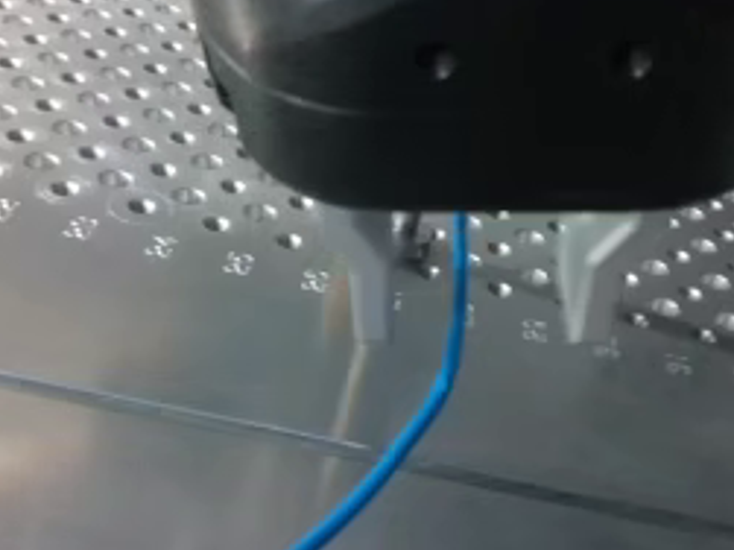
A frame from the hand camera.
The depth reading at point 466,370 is 0.216 meters.
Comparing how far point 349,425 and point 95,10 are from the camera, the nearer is point 349,425.
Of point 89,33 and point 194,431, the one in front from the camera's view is point 194,431.
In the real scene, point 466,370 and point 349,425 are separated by 0.037 meters, point to point.
